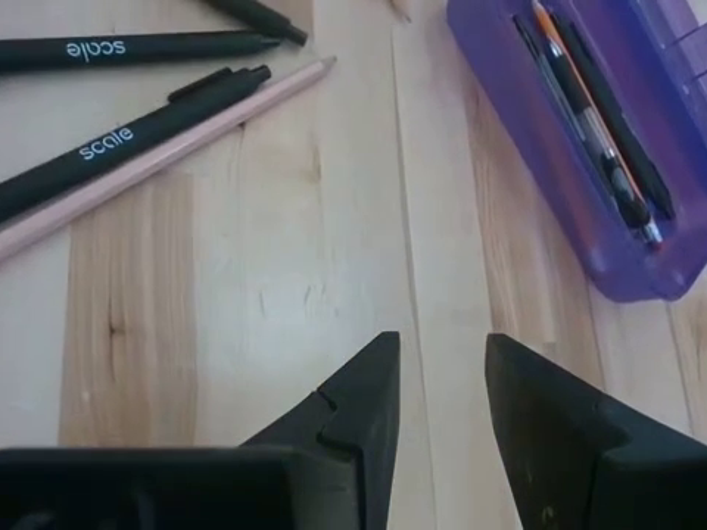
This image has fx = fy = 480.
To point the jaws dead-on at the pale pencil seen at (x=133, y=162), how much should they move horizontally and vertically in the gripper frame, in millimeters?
105 mm to the left, then 32 mm up
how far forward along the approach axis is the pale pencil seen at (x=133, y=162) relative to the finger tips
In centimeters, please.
7.4 cm
